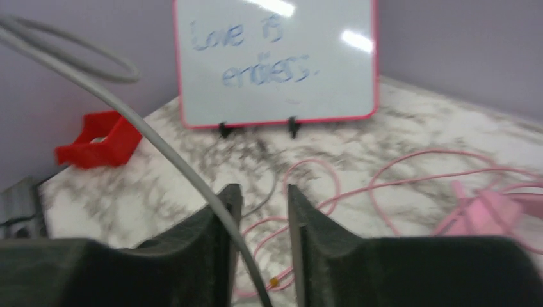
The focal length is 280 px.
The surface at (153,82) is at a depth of 0.784 meters.
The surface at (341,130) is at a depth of 0.536 meters.
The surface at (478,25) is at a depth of 0.428 meters.
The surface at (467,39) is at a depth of 0.451 meters.
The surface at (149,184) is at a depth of 0.566 meters.
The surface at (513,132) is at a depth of 0.441 meters.
